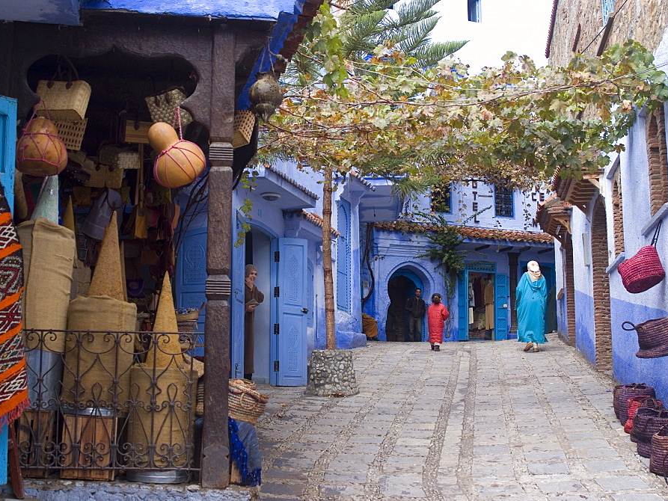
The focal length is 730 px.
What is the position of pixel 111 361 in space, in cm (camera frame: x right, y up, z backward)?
(-144, -72, -468)

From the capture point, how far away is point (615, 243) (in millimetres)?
9756

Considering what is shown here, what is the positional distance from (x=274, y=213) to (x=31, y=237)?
22.2 feet

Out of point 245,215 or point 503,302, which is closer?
point 245,215

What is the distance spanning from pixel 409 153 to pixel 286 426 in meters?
5.65

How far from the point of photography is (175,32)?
4.53 metres

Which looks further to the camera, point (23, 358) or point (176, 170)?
point (176, 170)

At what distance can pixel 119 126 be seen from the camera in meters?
6.19

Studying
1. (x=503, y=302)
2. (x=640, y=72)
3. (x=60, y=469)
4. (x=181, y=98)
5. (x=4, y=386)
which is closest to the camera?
(x=4, y=386)

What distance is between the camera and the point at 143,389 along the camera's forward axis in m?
4.58

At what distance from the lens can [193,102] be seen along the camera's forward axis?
447cm

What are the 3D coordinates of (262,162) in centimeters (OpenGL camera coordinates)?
(-89, 109, -904)

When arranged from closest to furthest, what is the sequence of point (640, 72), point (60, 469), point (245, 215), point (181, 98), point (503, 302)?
point (60, 469) < point (181, 98) < point (640, 72) < point (245, 215) < point (503, 302)

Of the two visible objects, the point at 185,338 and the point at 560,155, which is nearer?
the point at 185,338

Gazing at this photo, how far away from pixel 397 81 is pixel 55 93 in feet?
10.3

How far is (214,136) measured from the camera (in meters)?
4.47

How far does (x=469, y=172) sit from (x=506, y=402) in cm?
1343

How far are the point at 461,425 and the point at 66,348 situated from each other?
448 centimetres

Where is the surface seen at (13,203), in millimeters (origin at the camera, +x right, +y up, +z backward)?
(-1714, 250, -3872)

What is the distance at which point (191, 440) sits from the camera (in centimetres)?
444

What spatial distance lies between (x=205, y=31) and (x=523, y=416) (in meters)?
5.47

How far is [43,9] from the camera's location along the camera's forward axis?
13.9ft

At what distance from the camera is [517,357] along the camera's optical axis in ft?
43.9
